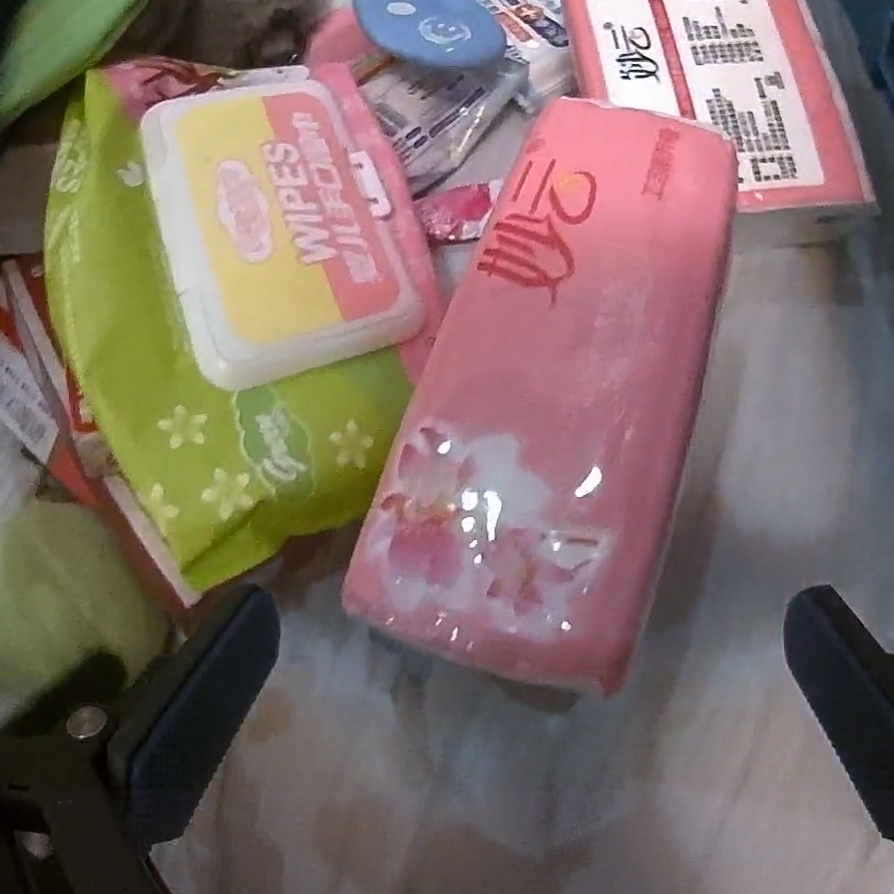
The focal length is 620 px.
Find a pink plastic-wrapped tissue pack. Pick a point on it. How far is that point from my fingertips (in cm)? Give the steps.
Where the fingertips would meet: pixel (540, 571), depth ≈ 12.9 cm
Pink plastic-wrapped tissue pack: pixel (520, 519), depth ≈ 11.3 cm
Forward = object depth − fingertip depth = 11.3 − 12.9 = -1.6 cm
Right of the fingertips ≈ -0.4 cm
Down from the fingertips ≈ -1.5 cm
Straight-line distance = √(forward² + right² + down²) = √((-1.6)² + (-0.4)² + (-1.5)²) = 2.2 cm
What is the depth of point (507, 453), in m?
0.12
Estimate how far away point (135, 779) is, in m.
0.05
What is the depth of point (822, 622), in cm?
9.4
